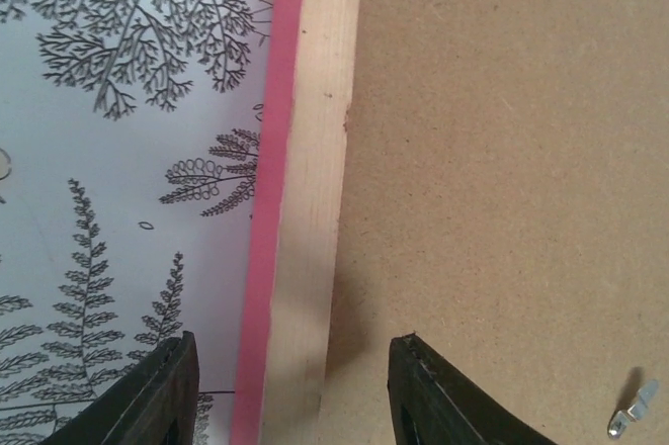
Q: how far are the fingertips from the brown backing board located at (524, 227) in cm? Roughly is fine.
9

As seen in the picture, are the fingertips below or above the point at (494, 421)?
above

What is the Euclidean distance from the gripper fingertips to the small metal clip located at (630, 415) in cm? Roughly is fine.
14

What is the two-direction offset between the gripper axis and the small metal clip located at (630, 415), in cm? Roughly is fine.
right: 12 and down: 6

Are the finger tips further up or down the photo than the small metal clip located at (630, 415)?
up

